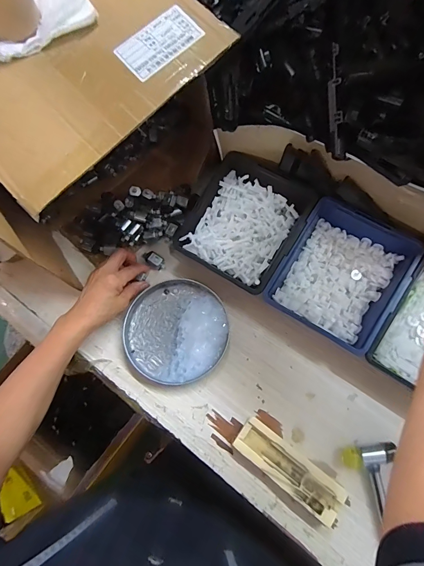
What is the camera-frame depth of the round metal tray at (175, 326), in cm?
46.3
